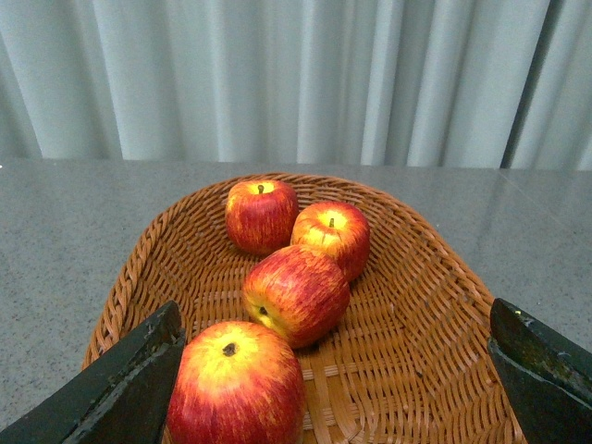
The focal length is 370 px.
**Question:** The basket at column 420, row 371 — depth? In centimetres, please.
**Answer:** about 24.7 cm

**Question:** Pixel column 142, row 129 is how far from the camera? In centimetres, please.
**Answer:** about 60.8 cm

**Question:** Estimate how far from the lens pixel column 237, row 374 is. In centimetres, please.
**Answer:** about 16.5 cm

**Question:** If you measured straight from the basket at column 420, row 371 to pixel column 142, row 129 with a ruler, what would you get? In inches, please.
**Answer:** about 22.0 in

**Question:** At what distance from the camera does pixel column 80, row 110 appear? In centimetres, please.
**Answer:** about 61.4 cm

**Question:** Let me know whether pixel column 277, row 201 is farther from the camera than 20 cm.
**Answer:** yes

